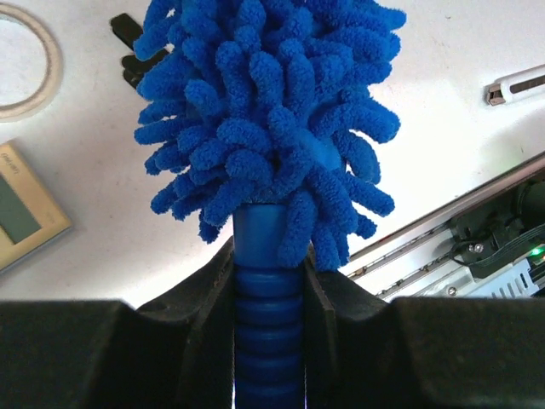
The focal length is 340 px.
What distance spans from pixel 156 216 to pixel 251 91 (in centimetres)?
21.2

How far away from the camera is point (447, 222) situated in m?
0.348

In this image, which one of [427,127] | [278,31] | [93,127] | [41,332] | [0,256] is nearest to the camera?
[41,332]

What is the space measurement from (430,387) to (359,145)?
8.6 centimetres

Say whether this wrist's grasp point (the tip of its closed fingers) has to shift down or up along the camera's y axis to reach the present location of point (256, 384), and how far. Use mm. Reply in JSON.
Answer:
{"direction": "down", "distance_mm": 39}

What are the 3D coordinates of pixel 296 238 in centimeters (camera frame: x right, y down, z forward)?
(0.7, 1.0, 10.3)

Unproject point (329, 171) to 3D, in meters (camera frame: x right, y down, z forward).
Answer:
(0.018, -0.010, 0.103)

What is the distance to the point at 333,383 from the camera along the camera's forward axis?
0.223 feet

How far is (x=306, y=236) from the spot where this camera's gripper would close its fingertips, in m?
0.048

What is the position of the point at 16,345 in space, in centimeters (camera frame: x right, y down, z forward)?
(-2.4, 1.3, 3.1)

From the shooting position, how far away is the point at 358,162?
111 mm

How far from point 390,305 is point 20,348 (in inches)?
1.56

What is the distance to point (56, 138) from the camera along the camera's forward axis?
0.271 meters

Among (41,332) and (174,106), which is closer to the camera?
(41,332)

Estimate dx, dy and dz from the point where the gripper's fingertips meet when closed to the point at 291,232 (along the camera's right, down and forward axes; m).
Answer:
(0.008, -0.009, -0.046)

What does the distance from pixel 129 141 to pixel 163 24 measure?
0.192m

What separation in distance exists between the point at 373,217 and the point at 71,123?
0.282 metres

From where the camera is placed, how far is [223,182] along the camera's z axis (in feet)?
0.358

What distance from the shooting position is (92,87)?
278 mm

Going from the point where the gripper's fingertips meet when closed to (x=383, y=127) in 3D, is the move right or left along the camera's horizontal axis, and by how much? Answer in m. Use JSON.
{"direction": "right", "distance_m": 0.036}

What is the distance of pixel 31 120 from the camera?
26.7 cm

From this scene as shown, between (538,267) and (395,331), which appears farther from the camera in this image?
(538,267)

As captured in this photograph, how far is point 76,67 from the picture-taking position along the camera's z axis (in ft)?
0.906

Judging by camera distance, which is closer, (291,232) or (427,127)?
(291,232)

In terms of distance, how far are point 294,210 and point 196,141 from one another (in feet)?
0.122

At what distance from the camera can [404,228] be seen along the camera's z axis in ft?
1.118

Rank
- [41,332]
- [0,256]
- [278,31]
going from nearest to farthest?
[41,332]
[278,31]
[0,256]
